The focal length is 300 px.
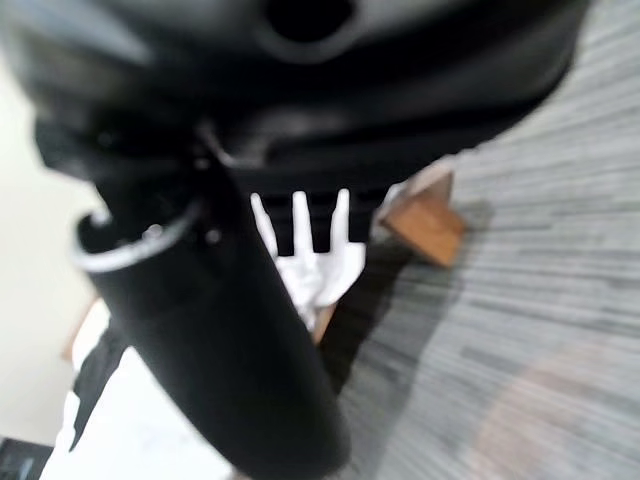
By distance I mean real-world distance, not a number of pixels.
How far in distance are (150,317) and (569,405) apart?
711mm

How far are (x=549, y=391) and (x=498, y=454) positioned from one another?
15.3cm

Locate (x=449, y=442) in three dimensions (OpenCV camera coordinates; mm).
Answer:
(278, 411, 647)

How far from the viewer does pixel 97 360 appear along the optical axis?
2.331ft

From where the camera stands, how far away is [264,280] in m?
0.072

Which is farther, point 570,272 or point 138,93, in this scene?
point 570,272

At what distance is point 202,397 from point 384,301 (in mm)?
928

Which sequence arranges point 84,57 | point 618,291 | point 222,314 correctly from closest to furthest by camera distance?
1. point 84,57
2. point 222,314
3. point 618,291

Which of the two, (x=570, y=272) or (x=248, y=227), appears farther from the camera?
(x=570, y=272)

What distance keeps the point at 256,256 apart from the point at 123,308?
2.8 centimetres

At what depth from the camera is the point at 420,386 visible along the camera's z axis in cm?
75.5

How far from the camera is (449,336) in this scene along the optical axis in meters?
0.758

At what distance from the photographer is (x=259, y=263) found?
0.235 feet

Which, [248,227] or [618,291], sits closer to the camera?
[248,227]

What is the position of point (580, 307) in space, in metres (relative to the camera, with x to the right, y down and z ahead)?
(0.503, 0.110, 0.581)

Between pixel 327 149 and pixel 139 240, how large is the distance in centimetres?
4.2

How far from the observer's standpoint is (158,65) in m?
0.044

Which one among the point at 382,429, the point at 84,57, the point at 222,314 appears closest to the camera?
the point at 84,57

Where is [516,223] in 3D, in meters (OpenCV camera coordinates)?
(0.499, -0.068, 0.767)

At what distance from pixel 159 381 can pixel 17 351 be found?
1.833 m

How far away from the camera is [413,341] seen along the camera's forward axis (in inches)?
32.55

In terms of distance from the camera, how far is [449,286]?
81.5 centimetres

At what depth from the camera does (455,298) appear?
2.601 feet
